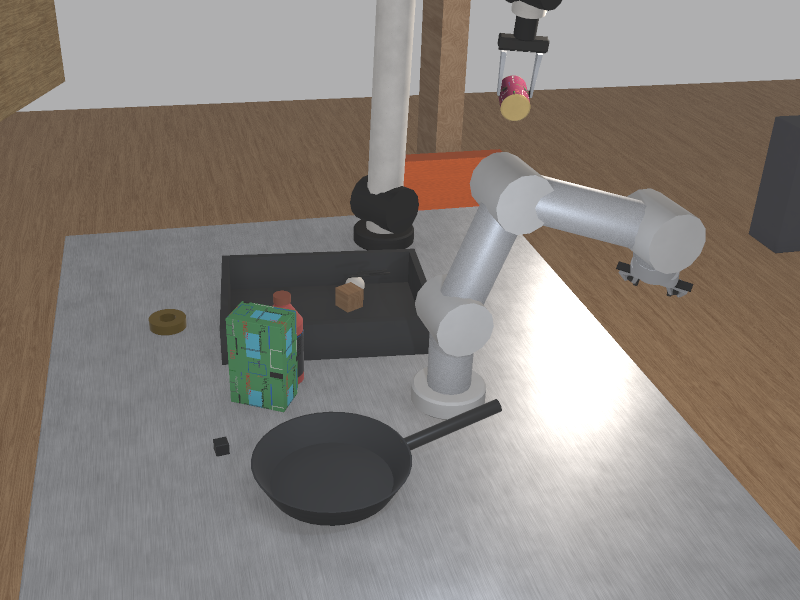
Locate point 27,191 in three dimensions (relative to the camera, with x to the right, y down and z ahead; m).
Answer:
(-1.829, -0.533, 4.607)

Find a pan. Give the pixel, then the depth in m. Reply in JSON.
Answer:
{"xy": [342, 463], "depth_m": 1.454}

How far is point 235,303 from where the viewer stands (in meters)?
1.89

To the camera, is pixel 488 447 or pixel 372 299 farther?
pixel 372 299

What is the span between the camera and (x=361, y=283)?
192.5 cm

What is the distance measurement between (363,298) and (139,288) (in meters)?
0.47

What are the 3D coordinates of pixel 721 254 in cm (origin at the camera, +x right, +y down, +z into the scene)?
(144.8, -20.5, 422.5)

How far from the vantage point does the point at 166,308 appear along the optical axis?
187.3 cm

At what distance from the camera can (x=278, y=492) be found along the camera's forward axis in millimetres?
1389

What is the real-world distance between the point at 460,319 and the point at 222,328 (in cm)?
44.8

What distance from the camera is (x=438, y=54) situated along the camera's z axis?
3866 millimetres

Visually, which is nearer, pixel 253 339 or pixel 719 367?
pixel 253 339

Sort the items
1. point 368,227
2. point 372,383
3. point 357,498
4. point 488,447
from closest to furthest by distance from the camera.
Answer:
point 357,498, point 488,447, point 372,383, point 368,227

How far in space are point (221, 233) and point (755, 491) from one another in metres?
1.74

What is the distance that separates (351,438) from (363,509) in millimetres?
204

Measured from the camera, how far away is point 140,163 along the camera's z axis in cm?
499.4

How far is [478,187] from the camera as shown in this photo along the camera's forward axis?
1470 mm

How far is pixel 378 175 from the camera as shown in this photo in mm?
2075
